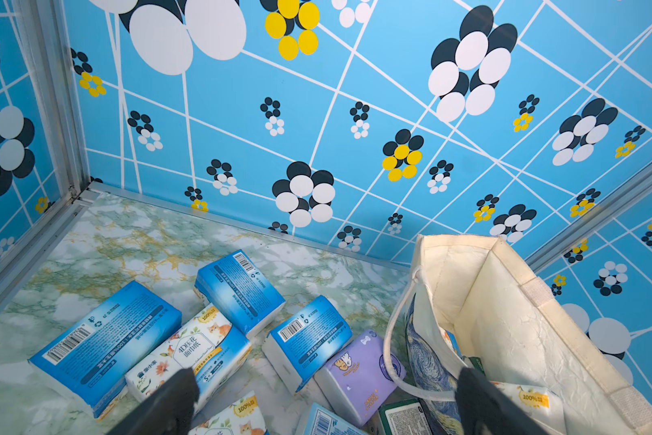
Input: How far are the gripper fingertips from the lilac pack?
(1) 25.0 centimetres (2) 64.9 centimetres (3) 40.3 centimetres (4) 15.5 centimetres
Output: 3
